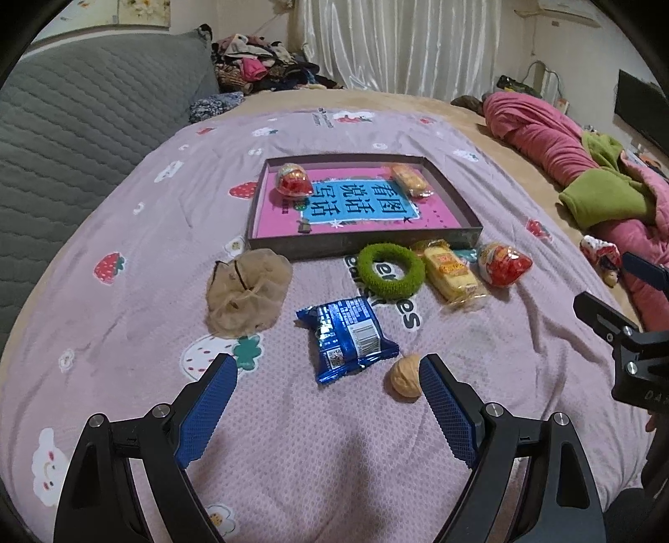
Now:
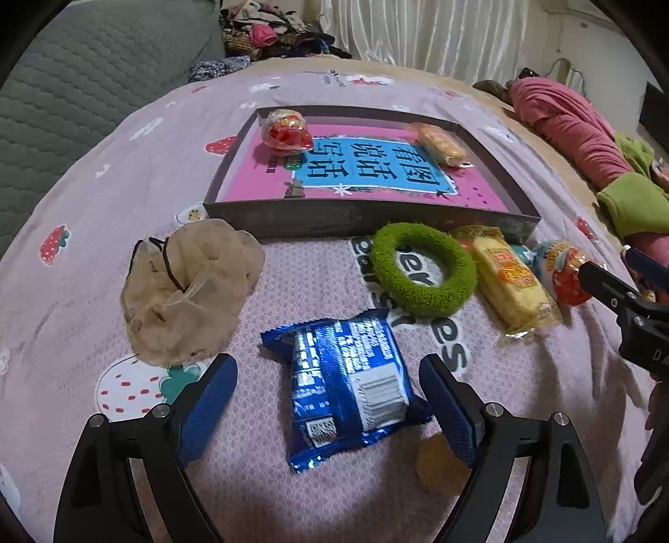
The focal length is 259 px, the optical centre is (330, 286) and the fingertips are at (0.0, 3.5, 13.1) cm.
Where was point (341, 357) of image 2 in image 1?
[342, 317]
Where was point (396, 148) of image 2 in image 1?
[375, 185]
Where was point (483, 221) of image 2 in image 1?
[438, 236]
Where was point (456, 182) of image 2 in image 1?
[419, 208]
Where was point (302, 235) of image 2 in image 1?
[312, 257]
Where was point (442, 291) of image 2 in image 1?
[403, 284]
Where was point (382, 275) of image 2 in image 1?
[365, 278]
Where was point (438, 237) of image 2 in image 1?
[400, 251]
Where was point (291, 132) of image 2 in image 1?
[298, 183]
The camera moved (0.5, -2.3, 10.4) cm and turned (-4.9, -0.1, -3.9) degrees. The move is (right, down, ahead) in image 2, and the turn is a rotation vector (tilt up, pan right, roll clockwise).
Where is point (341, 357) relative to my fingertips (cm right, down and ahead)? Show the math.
Same point in image 1: (342, 317)
Lens distortion: small
Without the rotation = (342, 317) rotated by (4.9, 0.1, 3.9) degrees = (341, 295)
Shift in y = 295 - 357 = -62 px
Pixels from centre = 295 - 286 = 9 px
Depth = (focal length * move down - pixels from centre * move ahead) / shift = (259 * (-2.3) - 9 * 10.4) / (-62) = (-595.7 - 93.6) / (-62) = -689.3 / (-62) = 11.1 cm
Right of the camera = (x - centre x) * depth / focal length = (341 - 330) * 11.1 / 259 = 0.5 cm
Down from the camera = (y - centre y) * depth / focal length = (357 - 286) * 11.1 / 259 = 3.0 cm
From the fingertips = (right, down, depth) - fingertips = (0.5, 3.0, 11.1) - (0.0, 3.5, 13.1) = (0.5, -0.5, -2.0) cm
Would the fingertips close on that exact spot? yes
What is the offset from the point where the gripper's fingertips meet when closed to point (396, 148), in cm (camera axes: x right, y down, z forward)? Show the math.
Same point in image 1: (375, 185)
Lens distortion: too large to triangulate
Estimated depth ≈ 28.2 cm
Right of the camera ≈ 8.3 cm
Down from the camera ≈ -17.3 cm
From the fingertips = (right, down, depth) - fingertips = (8.3, -17.3, 28.2) - (0.0, 3.5, 13.1) = (8.3, -20.8, 15.1) cm
Would the fingertips close on that exact spot? no
